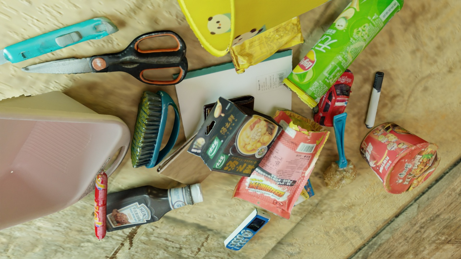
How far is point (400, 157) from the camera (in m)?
0.682
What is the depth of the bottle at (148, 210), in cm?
62.3
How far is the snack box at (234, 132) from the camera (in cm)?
56.5
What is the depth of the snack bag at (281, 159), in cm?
63.5
